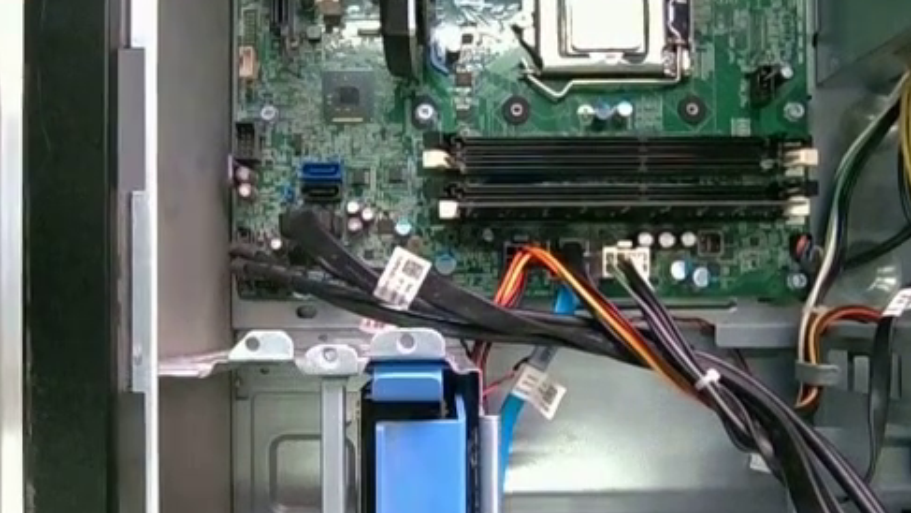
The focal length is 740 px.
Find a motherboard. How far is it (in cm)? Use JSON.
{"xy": [504, 51], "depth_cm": 31.3}
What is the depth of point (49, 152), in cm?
15.6
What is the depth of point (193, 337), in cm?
25.4
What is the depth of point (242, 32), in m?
0.313
